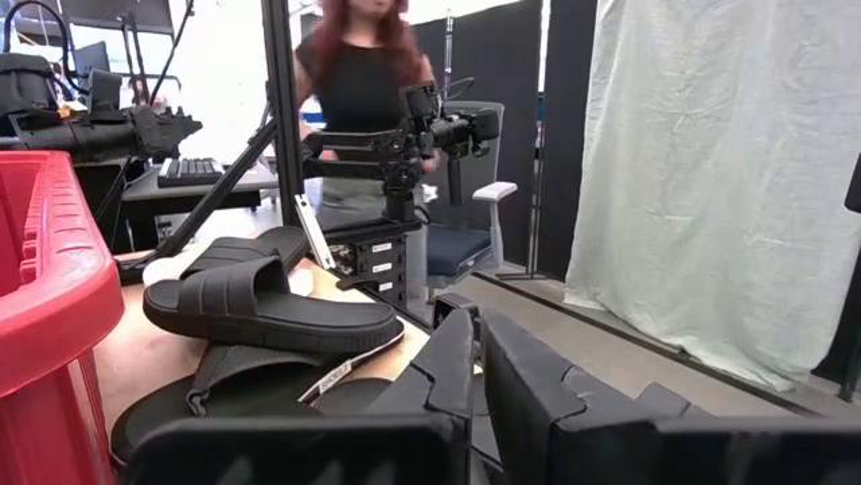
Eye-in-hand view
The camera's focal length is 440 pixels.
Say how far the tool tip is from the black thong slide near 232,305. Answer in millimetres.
322 mm.
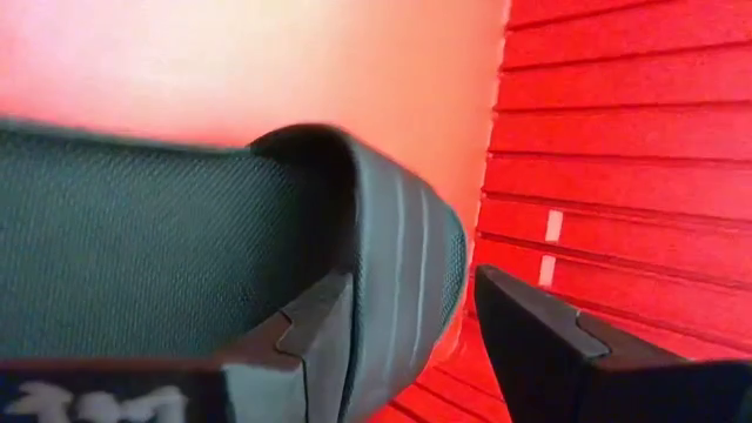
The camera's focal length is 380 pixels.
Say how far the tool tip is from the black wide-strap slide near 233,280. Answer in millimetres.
59 mm.
